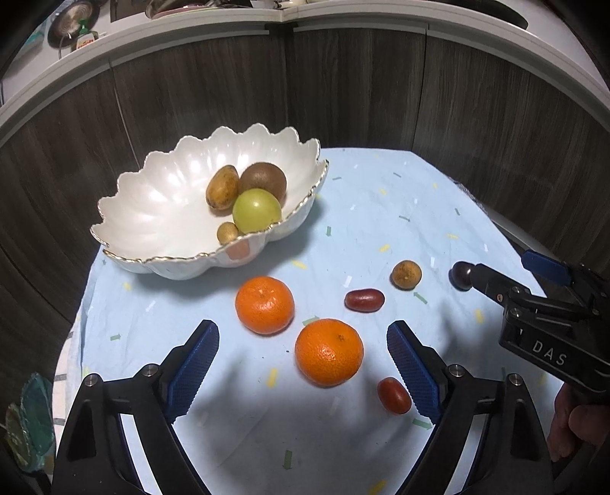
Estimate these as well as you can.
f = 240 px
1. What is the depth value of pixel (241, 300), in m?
0.167
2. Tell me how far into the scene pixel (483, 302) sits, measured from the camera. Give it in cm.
18.0
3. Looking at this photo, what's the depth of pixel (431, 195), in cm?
29.9
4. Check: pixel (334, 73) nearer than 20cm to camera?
No.
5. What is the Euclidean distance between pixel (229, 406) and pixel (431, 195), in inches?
14.0
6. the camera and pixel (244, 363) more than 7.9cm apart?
Yes.
